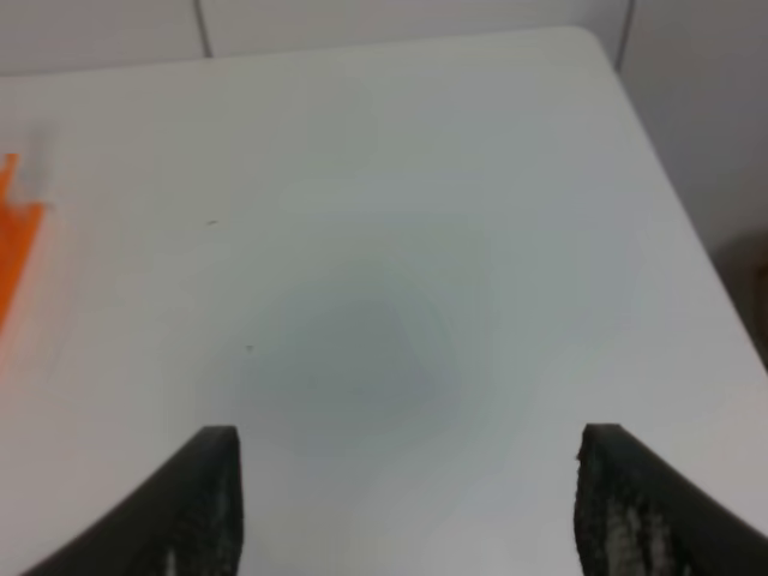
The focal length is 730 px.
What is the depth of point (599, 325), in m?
0.457
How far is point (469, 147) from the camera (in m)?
0.587
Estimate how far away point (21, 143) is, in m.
0.615
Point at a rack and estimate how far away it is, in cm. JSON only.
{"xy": [15, 258], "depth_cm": 51.3}
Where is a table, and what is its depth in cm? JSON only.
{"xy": [396, 179], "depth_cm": 56.4}
